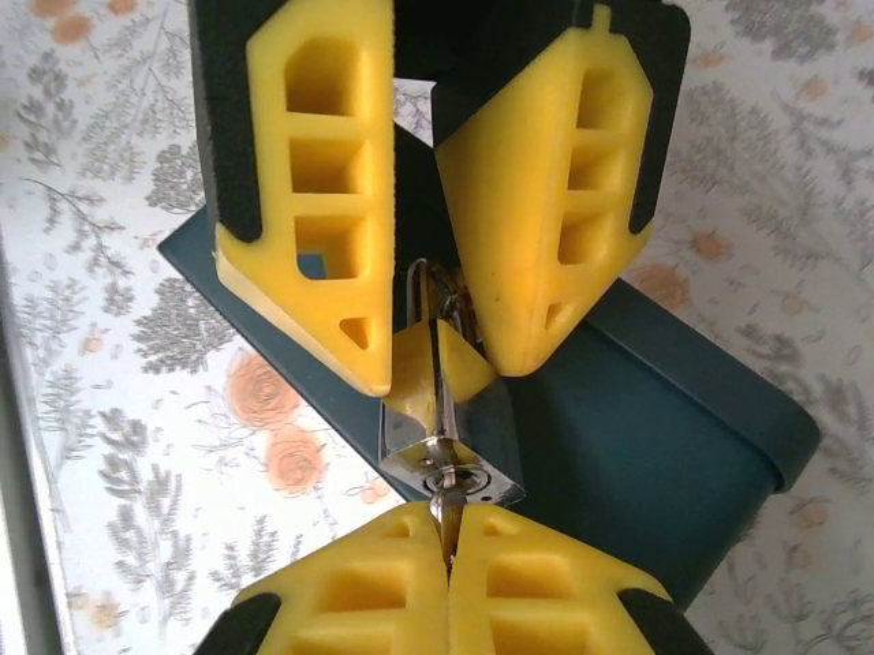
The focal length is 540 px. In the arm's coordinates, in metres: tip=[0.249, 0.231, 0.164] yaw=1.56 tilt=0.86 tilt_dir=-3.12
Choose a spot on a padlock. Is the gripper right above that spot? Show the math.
Padlock: pixel (447, 412)
Where the gripper would land: (459, 552)
Gap right in the picture ≈ 0.001 m
Gap up in the picture ≈ 0.016 m
Picture right, in the arm's axes = (cos(yaw), sin(yaw)) = (cos(1.56), sin(1.56)) = (0.011, 1.000)
Picture up, in the arm's axes = (-sin(yaw), cos(yaw)) = (-1.000, 0.011)
Move = gap right · picture right + gap up · picture up = 0.001 · (0.011, 1.000) + 0.016 · (-1.000, 0.011) = (-0.016, 0.001) m
Target = tip + move = (0.249, 0.231) + (-0.016, 0.001) = (0.233, 0.232) m
Length of the move = √((-0.016)² + 0.001²) = 0.016 m
Lined up (within 0.02 m)? 0.016 < 0.02, so yes
